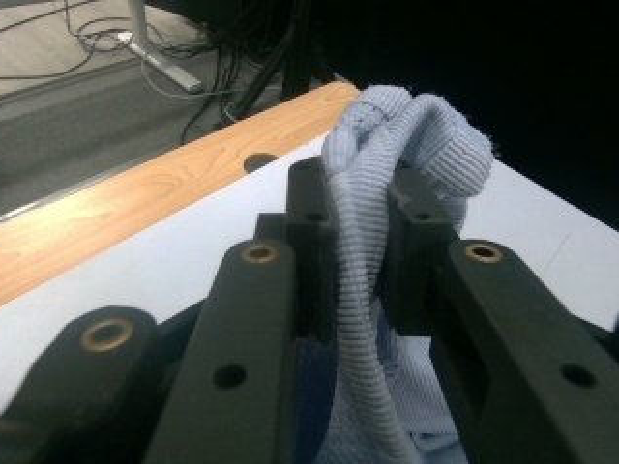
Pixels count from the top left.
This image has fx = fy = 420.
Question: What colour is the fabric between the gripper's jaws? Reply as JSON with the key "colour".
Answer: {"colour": "light blue"}

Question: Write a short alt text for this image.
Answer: Close-up of a robot gripper pinching a piece of ribbed fabric.

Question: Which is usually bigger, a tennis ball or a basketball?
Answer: A basketball is bigger than a tennis ball.

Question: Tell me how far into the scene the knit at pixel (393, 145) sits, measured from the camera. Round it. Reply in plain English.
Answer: Close to 0.11 meters.

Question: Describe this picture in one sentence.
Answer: A dark gripper holds a ribbed, light blue piece of fabric above a white surface with a wood-grain surface beside it, and cables lie on the floor in the background.

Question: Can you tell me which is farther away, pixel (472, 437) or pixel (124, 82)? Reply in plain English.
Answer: That's pixel (124, 82).

